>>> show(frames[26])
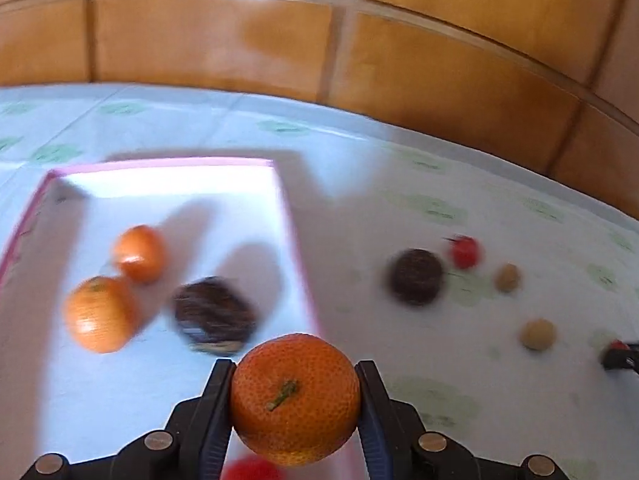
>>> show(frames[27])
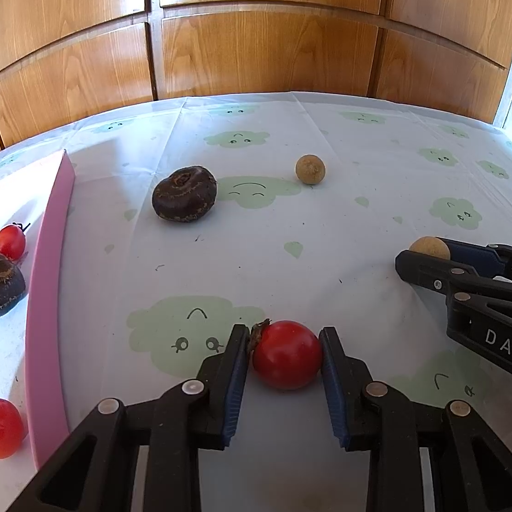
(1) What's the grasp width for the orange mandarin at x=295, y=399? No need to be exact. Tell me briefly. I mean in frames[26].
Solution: Somewhere near 4 cm.
